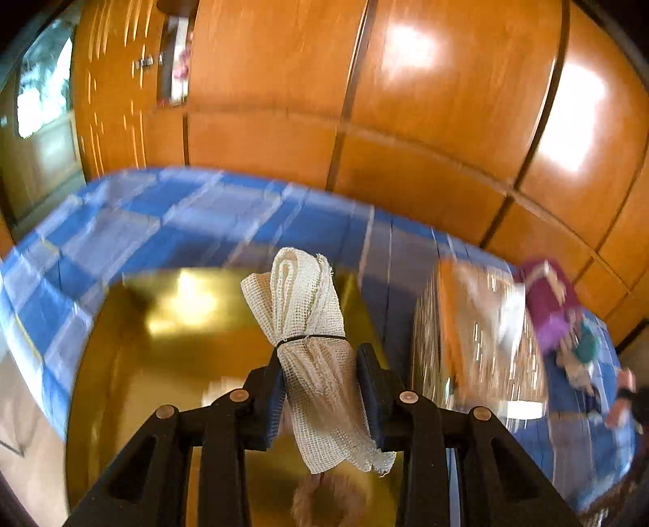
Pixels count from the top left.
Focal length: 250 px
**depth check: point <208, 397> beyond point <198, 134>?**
No

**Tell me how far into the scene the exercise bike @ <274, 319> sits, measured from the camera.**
I don't see the exercise bike anywhere in the frame.

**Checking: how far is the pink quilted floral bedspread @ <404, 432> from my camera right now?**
This image doesn't seem to have a pink quilted floral bedspread in it.

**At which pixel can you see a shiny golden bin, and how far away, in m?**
<162, 345>, 0.221 m

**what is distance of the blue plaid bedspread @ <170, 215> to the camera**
The blue plaid bedspread @ <170, 215> sits about 0.378 m away.

